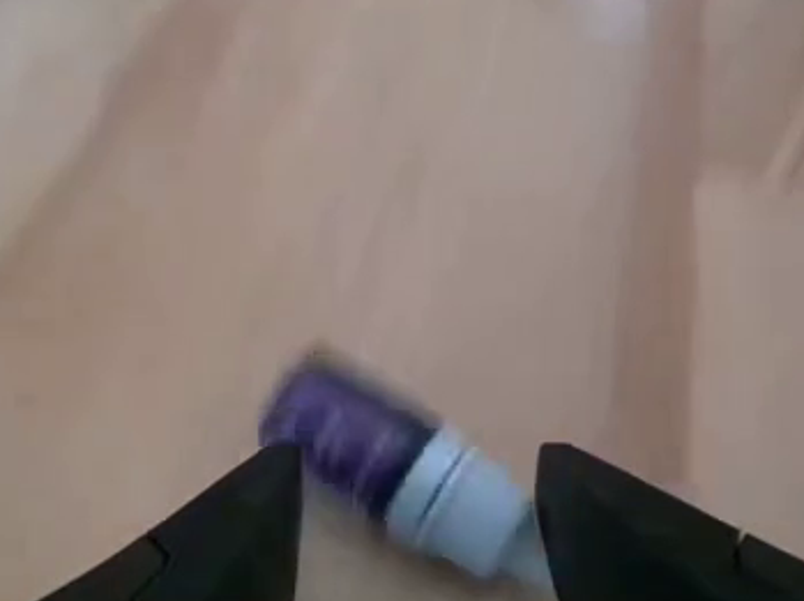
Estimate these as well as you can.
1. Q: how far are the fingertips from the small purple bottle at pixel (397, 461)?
Straight-line range from the fingertips to the small purple bottle at pixel (397, 461): 8 millimeters.
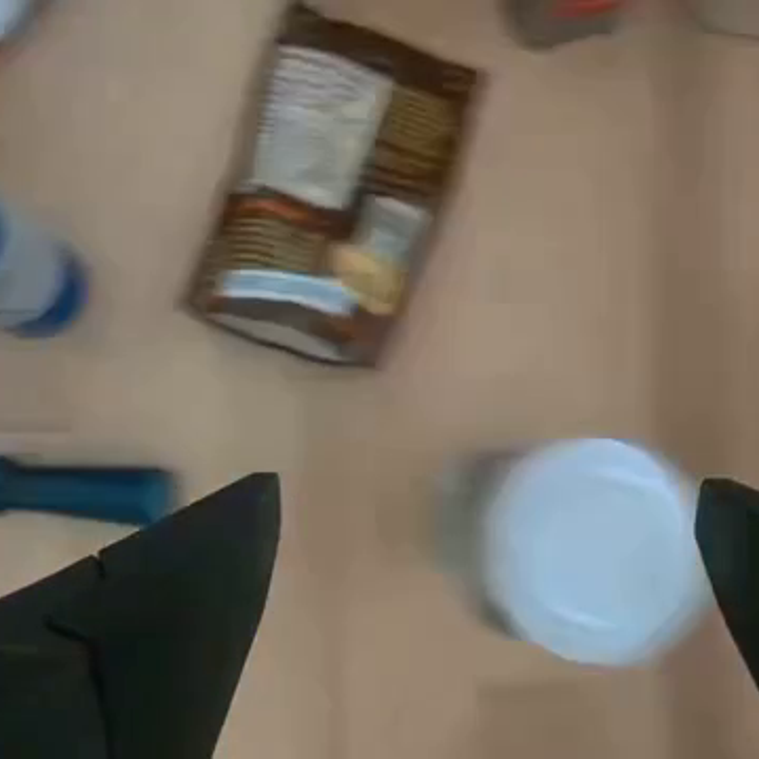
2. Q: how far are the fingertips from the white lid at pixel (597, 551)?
Straight-line range from the fingertips to the white lid at pixel (597, 551): 36 millimeters.
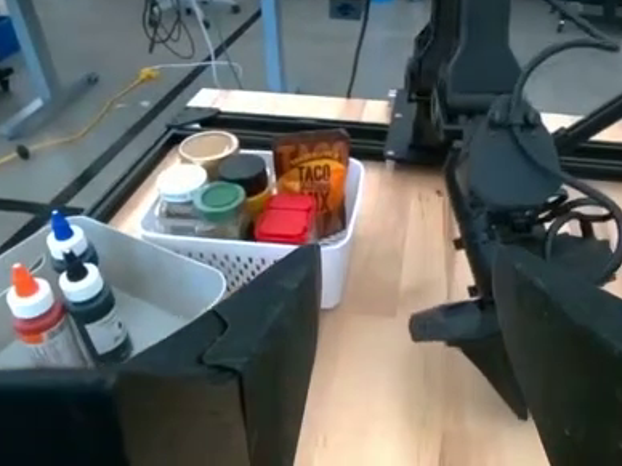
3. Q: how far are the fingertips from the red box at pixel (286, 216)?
Straight-line range from the fingertips to the red box at pixel (286, 216): 370 millimeters.
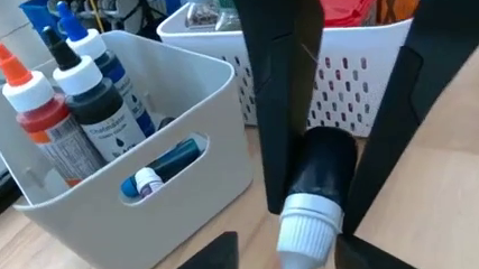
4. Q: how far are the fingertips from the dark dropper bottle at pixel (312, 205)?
Straight-line range from the fingertips to the dark dropper bottle at pixel (312, 205): 18 millimeters.
